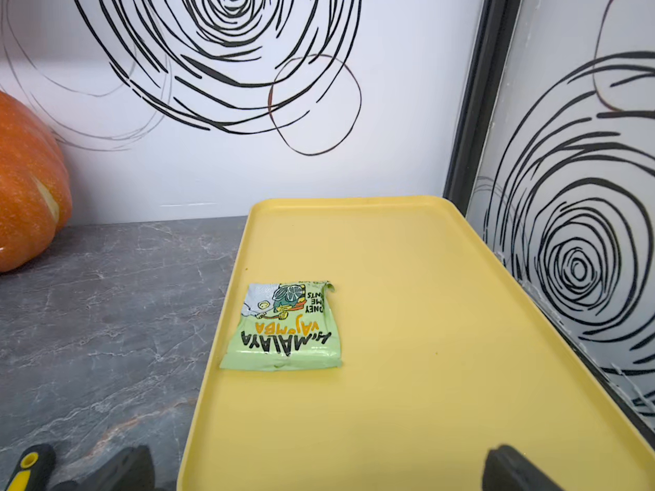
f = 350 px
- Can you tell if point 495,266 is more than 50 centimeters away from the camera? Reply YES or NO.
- NO.
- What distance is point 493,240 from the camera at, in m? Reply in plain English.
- Looking through the camera, point 493,240 is about 0.480 meters away.
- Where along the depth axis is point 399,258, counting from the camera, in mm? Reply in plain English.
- From the lens, point 399,258 is about 373 millimeters away.
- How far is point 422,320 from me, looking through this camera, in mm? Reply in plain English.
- The depth of point 422,320 is 298 millimeters.
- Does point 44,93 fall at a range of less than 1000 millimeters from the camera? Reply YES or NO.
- YES.
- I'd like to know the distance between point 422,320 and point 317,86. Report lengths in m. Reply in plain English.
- From point 422,320 to point 317,86 it is 0.315 meters.
